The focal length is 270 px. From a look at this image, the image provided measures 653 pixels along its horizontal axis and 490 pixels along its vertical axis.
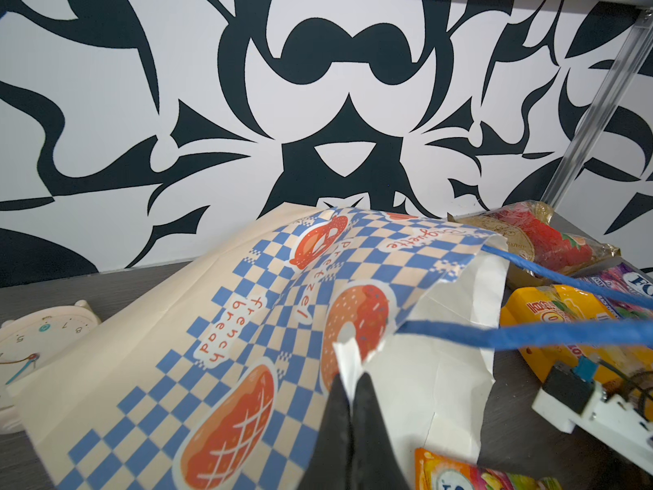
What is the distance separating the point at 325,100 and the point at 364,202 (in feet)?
0.680

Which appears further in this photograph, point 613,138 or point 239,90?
point 613,138

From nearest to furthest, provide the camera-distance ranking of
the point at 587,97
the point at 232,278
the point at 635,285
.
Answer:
the point at 232,278, the point at 635,285, the point at 587,97

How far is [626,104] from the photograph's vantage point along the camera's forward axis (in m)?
0.529

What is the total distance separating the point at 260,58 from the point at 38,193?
14.22 inches

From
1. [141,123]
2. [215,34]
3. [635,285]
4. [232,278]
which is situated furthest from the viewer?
[635,285]

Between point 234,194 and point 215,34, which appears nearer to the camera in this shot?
point 215,34

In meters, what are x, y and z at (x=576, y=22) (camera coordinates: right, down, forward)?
(0.464, -0.387, 0.453)

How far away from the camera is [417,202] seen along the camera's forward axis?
60.7 cm

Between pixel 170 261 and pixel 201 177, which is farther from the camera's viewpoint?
pixel 170 261

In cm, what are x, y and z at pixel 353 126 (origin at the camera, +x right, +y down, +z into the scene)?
(4.9, -19.7, 47.4)

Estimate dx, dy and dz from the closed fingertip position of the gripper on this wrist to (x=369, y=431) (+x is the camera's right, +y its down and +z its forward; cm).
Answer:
(0.3, -0.5, -2.8)

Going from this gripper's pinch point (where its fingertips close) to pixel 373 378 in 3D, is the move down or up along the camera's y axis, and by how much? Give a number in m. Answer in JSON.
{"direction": "down", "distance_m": 0.068}

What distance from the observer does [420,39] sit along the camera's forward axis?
417 millimetres

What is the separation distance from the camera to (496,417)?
12.63 inches

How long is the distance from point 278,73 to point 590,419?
1.662ft

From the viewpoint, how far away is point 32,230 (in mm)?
447

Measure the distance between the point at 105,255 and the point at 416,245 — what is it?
55.0 centimetres

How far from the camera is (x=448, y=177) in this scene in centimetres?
59.1

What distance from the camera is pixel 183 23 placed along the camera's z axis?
0.345m

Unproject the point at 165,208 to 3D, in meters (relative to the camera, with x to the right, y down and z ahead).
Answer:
(-0.265, -0.058, 0.476)

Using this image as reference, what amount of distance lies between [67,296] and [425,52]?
2.165 ft

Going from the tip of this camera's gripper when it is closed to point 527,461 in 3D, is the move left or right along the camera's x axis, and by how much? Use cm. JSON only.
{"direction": "right", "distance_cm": 21.3}

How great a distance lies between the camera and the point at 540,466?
0.287 meters

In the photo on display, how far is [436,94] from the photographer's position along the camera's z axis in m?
0.477

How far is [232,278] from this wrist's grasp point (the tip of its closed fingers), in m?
0.171

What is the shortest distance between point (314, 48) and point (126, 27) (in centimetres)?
22.8
